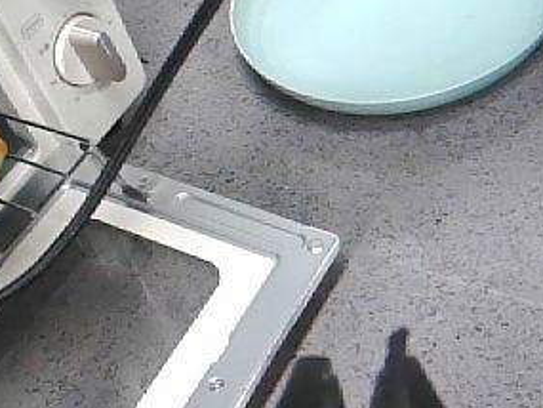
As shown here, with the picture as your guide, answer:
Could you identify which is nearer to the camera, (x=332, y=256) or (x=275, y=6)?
(x=332, y=256)

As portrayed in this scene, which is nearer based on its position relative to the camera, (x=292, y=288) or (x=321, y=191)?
(x=292, y=288)

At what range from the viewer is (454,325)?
1.360 feet

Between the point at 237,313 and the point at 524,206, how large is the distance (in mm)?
149

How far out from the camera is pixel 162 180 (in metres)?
0.459

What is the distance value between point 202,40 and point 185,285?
18.6cm

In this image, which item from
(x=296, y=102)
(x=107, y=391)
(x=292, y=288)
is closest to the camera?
(x=292, y=288)

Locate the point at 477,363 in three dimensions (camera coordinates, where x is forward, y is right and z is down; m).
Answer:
(0.400, 0.088, 0.068)

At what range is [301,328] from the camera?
433 millimetres

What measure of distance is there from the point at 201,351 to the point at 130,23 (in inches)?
11.32

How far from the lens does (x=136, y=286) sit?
1.545 feet

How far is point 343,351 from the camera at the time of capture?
16.53 inches

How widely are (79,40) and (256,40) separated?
124 millimetres

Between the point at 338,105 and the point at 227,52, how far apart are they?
0.109 meters

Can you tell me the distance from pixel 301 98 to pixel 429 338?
0.158 meters

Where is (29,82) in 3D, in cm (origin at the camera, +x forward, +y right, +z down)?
(45.5, -11.4, -5.8)

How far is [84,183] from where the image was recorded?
471mm

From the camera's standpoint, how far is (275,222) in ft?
1.415

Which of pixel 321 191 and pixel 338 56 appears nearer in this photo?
pixel 321 191

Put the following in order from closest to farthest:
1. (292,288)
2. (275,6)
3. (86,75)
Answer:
(292,288)
(86,75)
(275,6)

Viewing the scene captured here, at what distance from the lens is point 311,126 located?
0.515m

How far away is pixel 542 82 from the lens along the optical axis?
0.494 metres

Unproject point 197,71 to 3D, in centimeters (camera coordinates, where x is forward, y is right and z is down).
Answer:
(56.9, -4.5, -8.0)
